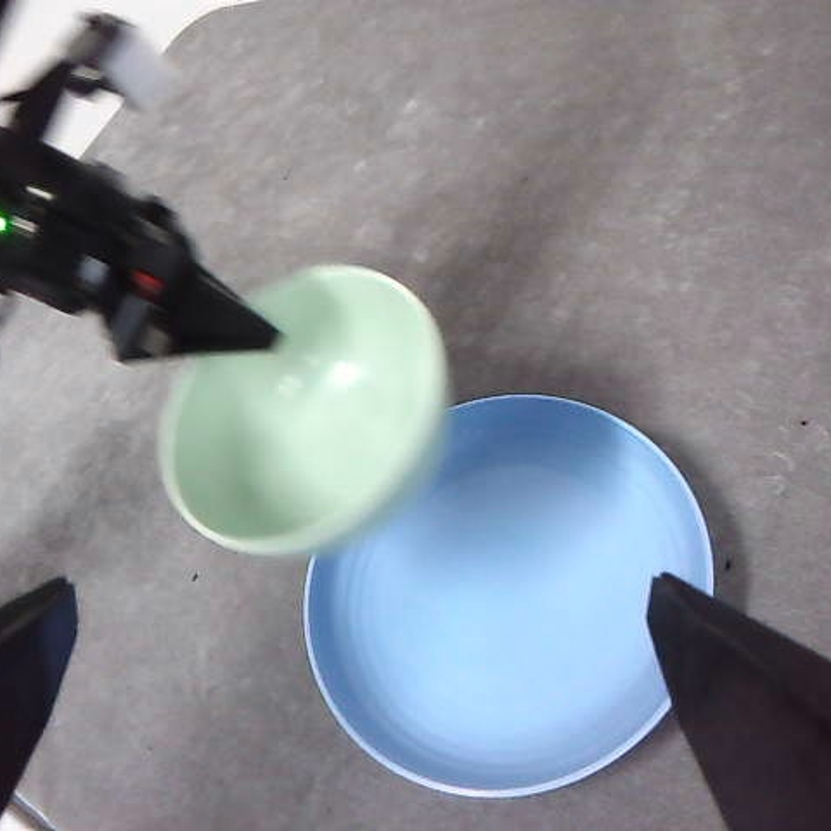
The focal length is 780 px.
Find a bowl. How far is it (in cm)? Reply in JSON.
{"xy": [305, 407], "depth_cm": 40.6}
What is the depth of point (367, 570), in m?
0.423
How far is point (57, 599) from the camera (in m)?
0.117
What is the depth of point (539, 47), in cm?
63.5
